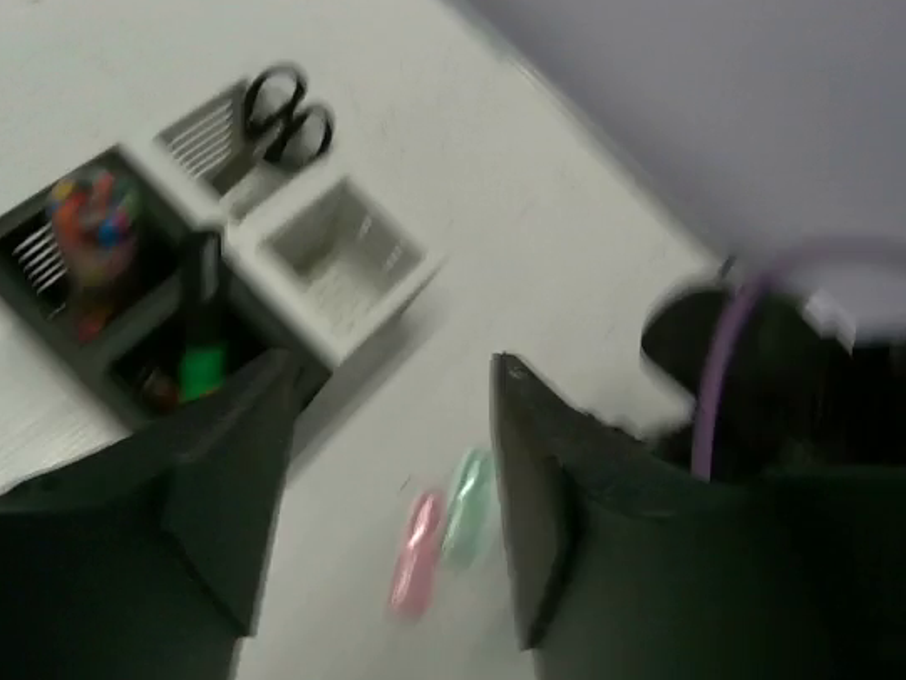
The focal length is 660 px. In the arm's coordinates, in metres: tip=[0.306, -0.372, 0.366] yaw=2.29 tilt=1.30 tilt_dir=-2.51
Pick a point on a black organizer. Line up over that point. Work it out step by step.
Black organizer: at (12, 252)
Going straight down, the gripper lands at: (248, 504)
Error right in the image ≈ -0.152 m
Error up in the image ≈ 0.118 m
Image right, in the arm's axes = (cos(yaw), sin(yaw)) = (cos(2.29), sin(2.29)) = (-0.659, 0.752)
Image up, in the arm's axes = (-sin(yaw), cos(yaw)) = (-0.752, -0.659)
Move = error right × image right + error up × image up = -0.152 × (-0.659, 0.752) + 0.118 × (-0.752, -0.659) = (0.011, -0.192) m
Target = tip + move = (0.306, -0.372) + (0.011, -0.192) = (0.317, -0.564) m
Distance to move = √(0.011² + (-0.192)²) = 0.192 m
Lined up before the move (within 0.02 m)? 0.192 ≥ 0.02, so no
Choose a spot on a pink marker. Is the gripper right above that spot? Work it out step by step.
Pink marker: at (417, 561)
Going straight down, the gripper lands at: (248, 504)
Error right in the image ≈ 0.124 m
Error up in the image ≈ -0.036 m
Image right, in the arm's axes = (cos(yaw), sin(yaw)) = (cos(2.29), sin(2.29)) = (-0.659, 0.752)
Image up, in the arm's axes = (-sin(yaw), cos(yaw)) = (-0.752, -0.659)
Move = error right × image right + error up × image up = 0.124 × (-0.659, 0.752) + (-0.036) × (-0.752, -0.659) = (-0.055, 0.117) m
Target = tip + move = (0.306, -0.372) + (-0.055, 0.117) = (0.251, -0.255) m
Distance to move = √((-0.055)² + 0.117²) = 0.129 m
Lined up (within 0.02 m)? 0.129 ≥ 0.02, so no
